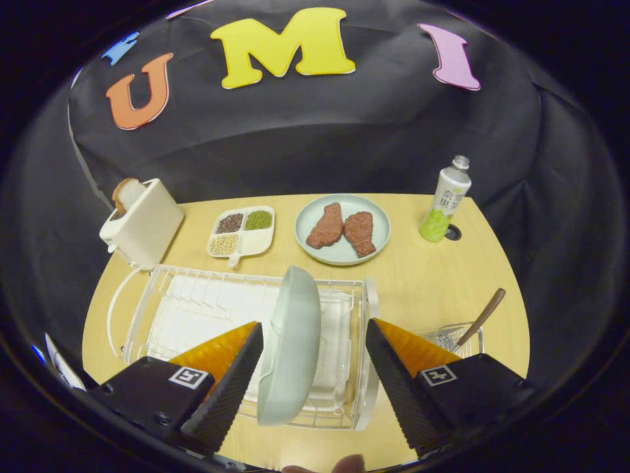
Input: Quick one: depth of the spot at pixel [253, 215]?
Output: 517 millimeters
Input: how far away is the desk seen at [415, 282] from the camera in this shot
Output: 348 millimeters
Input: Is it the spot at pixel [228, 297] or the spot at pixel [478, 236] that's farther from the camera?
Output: The spot at pixel [478, 236]
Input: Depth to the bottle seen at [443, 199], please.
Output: 323 millimeters
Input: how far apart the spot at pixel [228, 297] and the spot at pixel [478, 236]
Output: 579 millimeters
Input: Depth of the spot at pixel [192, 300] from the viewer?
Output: 336 millimeters
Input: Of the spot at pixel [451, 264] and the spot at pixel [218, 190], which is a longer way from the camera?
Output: The spot at pixel [218, 190]
